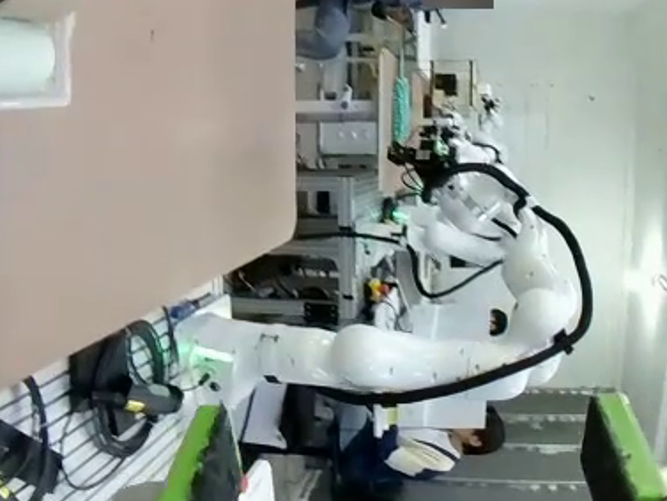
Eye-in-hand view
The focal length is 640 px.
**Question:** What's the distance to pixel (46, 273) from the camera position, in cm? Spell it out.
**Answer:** Sixty-one centimetres.

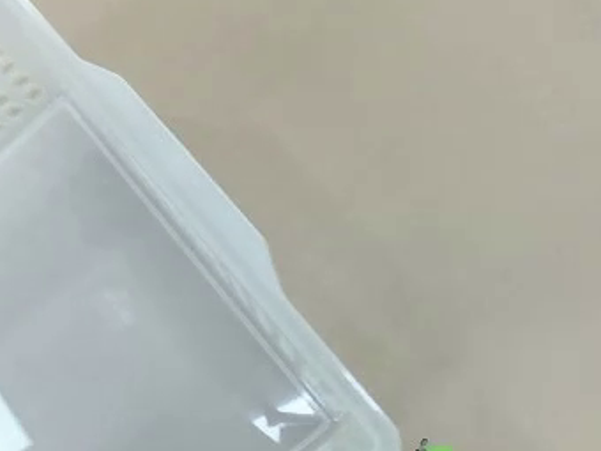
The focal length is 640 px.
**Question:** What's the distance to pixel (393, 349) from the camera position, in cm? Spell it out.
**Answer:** Twenty-five centimetres.

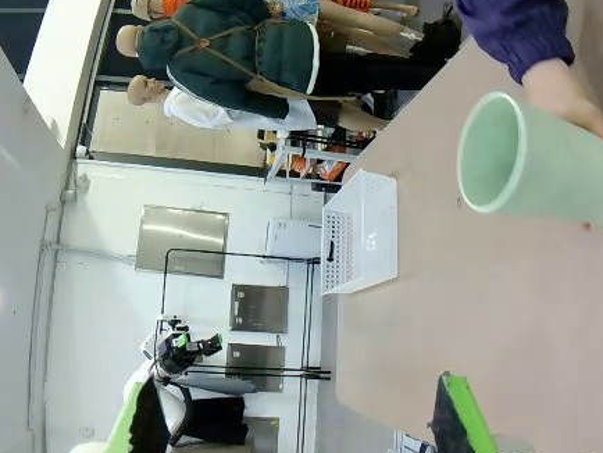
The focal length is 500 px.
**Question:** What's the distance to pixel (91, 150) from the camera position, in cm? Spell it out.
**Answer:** Four hundred twelve centimetres.

